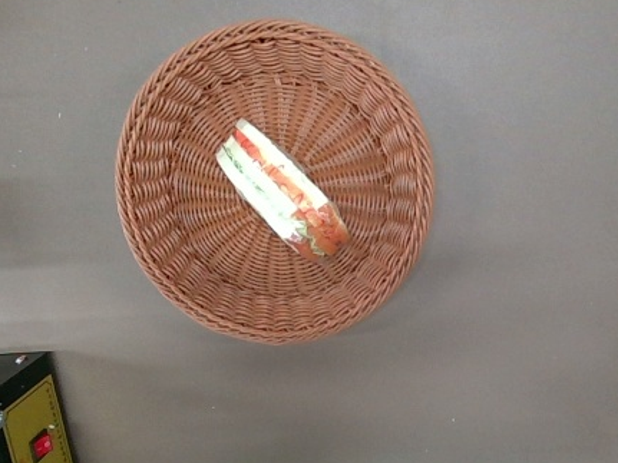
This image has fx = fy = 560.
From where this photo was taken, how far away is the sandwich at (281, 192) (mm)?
About 468 millimeters
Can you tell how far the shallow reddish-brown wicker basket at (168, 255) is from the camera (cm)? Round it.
About 55 centimeters
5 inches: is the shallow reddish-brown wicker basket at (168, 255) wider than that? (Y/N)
Y
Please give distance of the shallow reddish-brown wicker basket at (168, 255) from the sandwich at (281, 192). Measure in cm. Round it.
About 16 centimeters
